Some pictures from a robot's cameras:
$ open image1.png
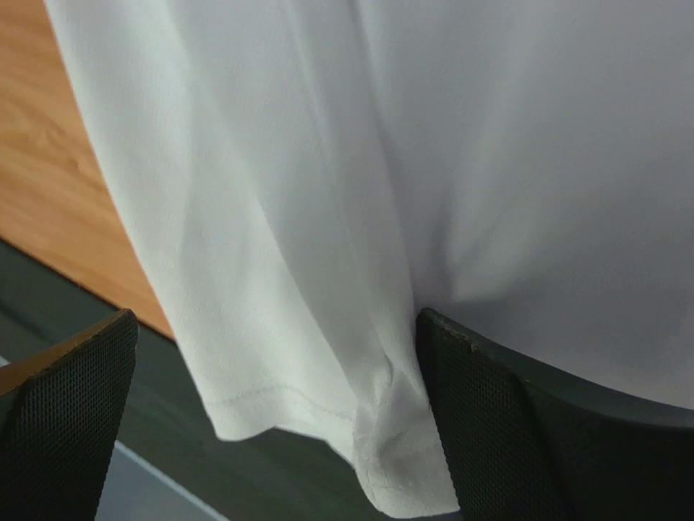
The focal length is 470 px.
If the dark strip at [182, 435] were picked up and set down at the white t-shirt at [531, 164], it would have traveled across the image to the right.
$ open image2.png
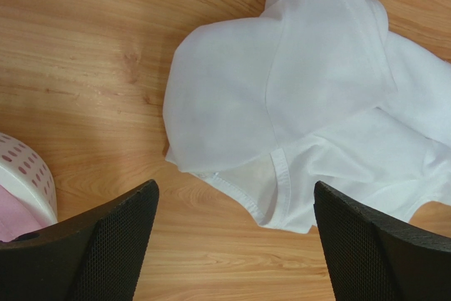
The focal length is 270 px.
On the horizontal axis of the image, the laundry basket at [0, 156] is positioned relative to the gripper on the left.
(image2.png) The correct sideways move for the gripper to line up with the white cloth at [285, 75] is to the right.
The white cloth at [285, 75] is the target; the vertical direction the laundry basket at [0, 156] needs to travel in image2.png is up.
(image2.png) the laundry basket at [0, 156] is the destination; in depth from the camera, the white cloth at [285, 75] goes closer
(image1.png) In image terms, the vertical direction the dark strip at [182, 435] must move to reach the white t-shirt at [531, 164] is up.
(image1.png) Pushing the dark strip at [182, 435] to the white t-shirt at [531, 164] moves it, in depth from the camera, closer
